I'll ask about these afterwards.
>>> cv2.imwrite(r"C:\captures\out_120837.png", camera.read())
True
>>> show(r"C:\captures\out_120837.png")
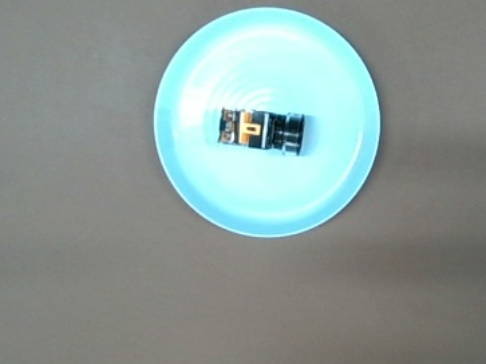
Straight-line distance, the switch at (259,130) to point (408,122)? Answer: 12.6 cm.
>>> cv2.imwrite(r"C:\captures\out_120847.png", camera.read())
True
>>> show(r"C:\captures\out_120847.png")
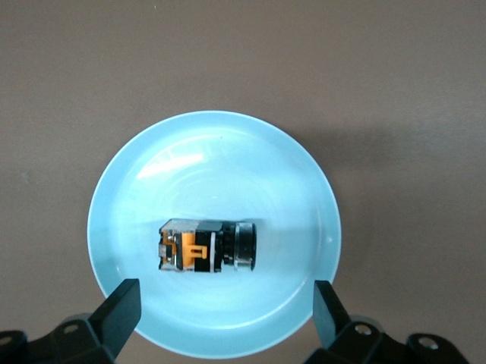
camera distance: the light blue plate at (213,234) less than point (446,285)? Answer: Yes.
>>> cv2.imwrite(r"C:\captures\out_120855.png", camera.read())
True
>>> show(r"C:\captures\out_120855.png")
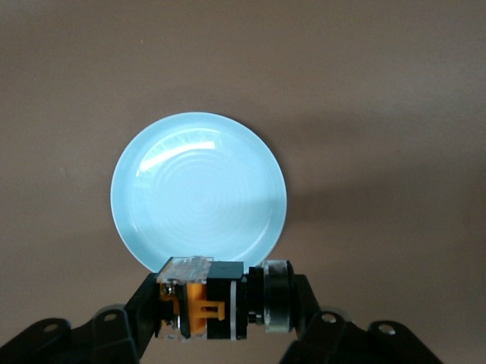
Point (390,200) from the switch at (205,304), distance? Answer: 26.0 cm.
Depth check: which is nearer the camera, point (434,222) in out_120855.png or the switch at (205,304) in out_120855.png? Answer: The switch at (205,304) in out_120855.png.
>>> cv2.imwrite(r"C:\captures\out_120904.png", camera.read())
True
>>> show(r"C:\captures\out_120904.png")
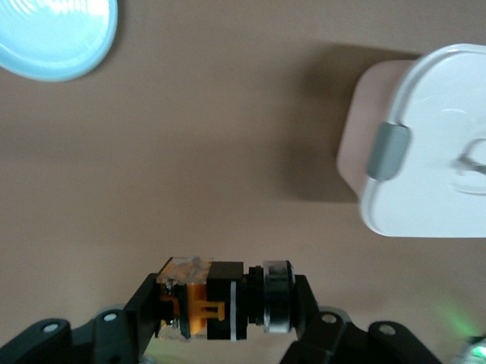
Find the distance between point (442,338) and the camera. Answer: 78.9 cm.
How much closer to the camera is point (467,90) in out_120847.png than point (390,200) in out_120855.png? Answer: 10.0 cm.
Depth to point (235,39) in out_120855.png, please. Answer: 30.1 cm.
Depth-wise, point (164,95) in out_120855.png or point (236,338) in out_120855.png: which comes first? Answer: Point (236,338) in out_120855.png.
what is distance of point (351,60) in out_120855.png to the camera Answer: 30.2 cm.
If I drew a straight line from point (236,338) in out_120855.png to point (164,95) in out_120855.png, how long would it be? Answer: 25.4 cm.
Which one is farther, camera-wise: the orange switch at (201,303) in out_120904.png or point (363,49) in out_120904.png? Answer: Point (363,49) in out_120904.png.
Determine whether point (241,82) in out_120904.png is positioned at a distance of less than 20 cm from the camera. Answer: No.
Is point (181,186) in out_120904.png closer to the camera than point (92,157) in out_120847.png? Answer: No.
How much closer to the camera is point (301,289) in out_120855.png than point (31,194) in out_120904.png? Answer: 30.5 cm.
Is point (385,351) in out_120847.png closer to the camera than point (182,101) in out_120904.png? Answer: Yes.
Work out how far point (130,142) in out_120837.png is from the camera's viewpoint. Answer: 46.5 cm.
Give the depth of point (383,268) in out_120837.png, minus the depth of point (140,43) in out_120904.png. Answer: 6.2 cm.
